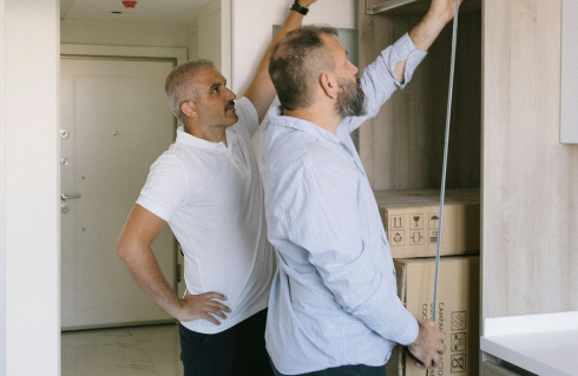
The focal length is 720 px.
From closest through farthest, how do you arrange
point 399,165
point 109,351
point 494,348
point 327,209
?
point 327,209, point 494,348, point 399,165, point 109,351

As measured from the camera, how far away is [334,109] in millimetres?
1787

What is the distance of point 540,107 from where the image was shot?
1974 mm

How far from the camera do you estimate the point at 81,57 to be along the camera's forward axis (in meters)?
5.57

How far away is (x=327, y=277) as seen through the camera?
64.1 inches

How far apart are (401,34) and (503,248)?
118 cm

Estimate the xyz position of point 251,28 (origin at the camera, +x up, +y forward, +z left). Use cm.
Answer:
(60, 270, 14)

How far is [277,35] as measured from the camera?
2.64 m

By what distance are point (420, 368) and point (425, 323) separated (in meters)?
0.19

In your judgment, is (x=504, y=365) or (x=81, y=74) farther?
(x=81, y=74)

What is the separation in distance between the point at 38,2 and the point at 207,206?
179 cm

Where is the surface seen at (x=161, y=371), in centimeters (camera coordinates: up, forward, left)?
(-118, 468, 82)

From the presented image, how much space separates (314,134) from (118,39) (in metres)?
4.28

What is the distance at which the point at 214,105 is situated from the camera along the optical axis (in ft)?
7.45

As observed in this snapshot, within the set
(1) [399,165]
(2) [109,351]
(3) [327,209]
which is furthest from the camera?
(2) [109,351]

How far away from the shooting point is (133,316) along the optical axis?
583cm

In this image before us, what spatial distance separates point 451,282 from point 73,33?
14.1ft

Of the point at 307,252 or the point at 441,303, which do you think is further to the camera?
the point at 441,303

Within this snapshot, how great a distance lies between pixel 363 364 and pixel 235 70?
134 cm

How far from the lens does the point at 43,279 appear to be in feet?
11.5

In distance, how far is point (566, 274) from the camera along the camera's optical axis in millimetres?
2010

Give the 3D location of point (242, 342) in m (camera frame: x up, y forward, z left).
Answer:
(-0.49, 2.30, 0.15)

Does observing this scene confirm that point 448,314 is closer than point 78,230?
Yes
